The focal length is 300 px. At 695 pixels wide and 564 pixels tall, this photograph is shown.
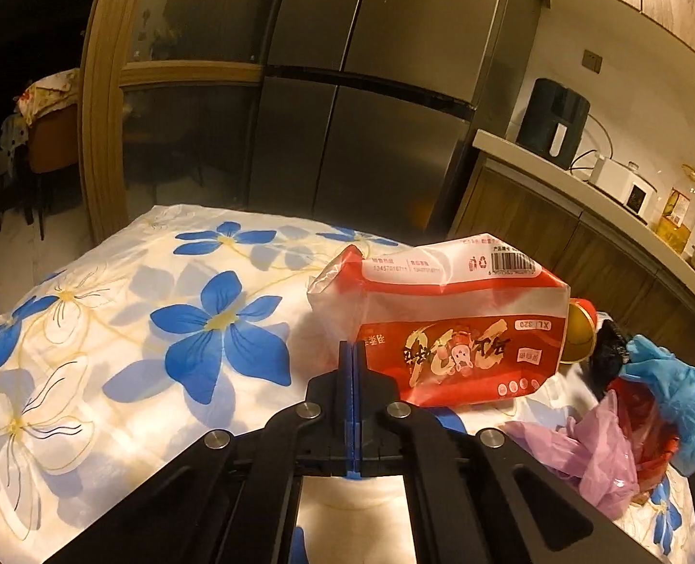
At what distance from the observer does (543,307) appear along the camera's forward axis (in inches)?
5.97

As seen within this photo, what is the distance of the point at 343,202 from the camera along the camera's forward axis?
82.8 cm

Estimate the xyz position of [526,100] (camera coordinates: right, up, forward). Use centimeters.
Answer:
(75.4, 76.9, 91.5)

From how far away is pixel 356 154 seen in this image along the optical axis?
74.4cm

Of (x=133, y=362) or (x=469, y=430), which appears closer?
(x=133, y=362)

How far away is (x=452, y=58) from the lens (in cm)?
49.5

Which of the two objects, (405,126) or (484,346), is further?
(405,126)

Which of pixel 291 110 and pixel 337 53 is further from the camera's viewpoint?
pixel 291 110

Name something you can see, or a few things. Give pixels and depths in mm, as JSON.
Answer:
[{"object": "flowered tablecloth", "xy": [113, 311], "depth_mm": 157}, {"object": "gold-lidded red can", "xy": [580, 330], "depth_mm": 207}]

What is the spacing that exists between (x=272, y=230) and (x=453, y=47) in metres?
0.585

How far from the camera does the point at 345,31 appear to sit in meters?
0.592

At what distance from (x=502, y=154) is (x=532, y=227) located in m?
0.208

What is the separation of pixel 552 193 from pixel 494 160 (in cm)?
17.6

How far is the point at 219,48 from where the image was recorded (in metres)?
0.724

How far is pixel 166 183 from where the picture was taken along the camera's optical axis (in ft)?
2.854

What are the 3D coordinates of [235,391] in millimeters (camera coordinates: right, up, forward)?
(-60, -58, 143)

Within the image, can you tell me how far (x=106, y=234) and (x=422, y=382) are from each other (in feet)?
3.315

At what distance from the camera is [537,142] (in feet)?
2.524
